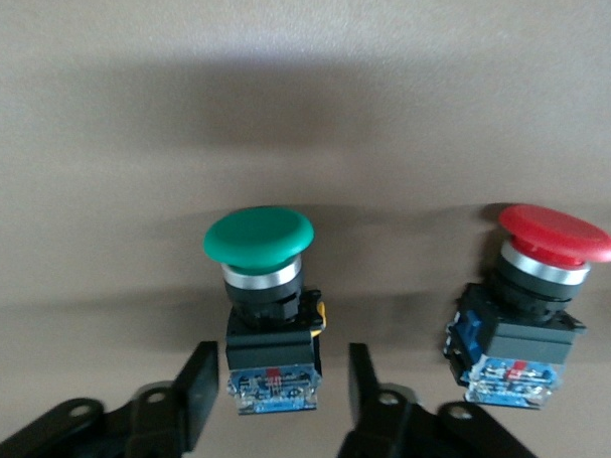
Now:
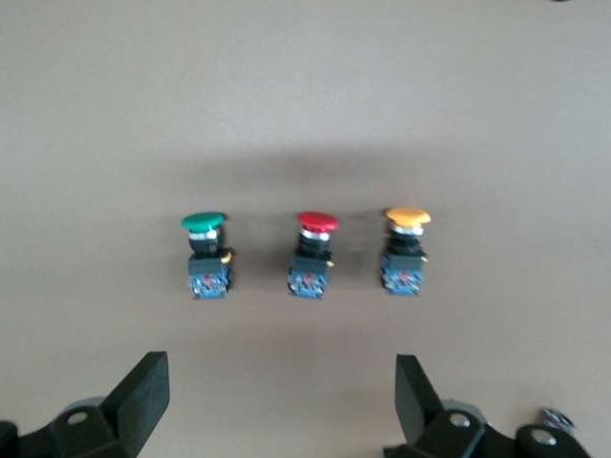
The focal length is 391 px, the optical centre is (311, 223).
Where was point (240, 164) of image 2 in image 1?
[354, 81]
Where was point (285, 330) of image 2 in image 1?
hidden
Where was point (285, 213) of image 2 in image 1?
[455, 208]
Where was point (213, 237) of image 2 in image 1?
[290, 278]
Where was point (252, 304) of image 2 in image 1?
hidden
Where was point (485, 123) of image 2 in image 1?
out of view
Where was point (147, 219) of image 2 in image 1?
[117, 225]
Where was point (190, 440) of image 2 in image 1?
out of view
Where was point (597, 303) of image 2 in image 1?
out of view
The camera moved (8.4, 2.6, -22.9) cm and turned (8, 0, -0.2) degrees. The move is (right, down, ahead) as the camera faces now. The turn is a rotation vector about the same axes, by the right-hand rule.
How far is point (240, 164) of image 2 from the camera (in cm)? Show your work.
In image 1: (354, 81)
Lens distortion: small
Without the rotation = (354, 81) rotated by (-8, 0, 0.2) degrees = (353, 140)
Shift in x = 353 − 240 = 113 px
Pixels from centre = 353 − 311 = 42 px
Depth = (focal length × move right − pixels from centre × move ahead) / shift = (391 × 8.4 − 42 × (-22.9)) / 113 = (3284.4 − (-961.8)) / 113 = 4246.2 / 113 = 37.6 cm
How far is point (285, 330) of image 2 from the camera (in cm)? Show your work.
In image 1: hidden, so can't triangulate
Depth ≈ 41.3 cm
